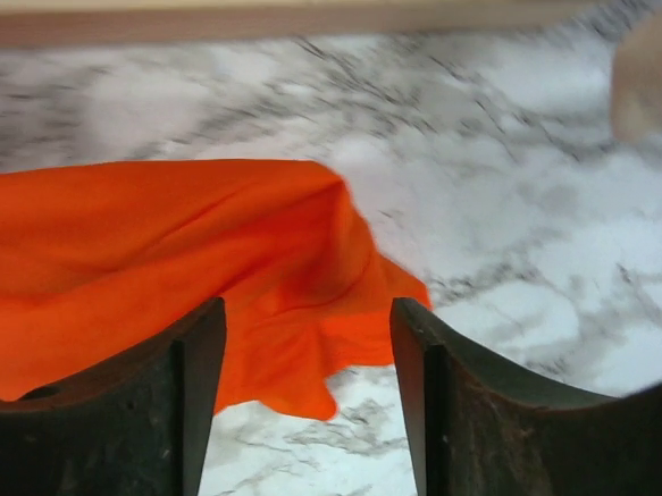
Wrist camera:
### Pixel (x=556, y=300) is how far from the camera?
Its depth is about 30.6 cm.

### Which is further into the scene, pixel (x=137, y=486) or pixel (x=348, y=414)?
Pixel (x=348, y=414).

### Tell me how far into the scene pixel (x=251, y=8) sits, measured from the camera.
Close to 19.8 cm.

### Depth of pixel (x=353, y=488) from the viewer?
Its depth is about 31.2 cm.

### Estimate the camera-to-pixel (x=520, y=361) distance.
It's about 31.1 cm away.

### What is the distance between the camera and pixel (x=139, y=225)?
Somewhere near 21.4 cm.

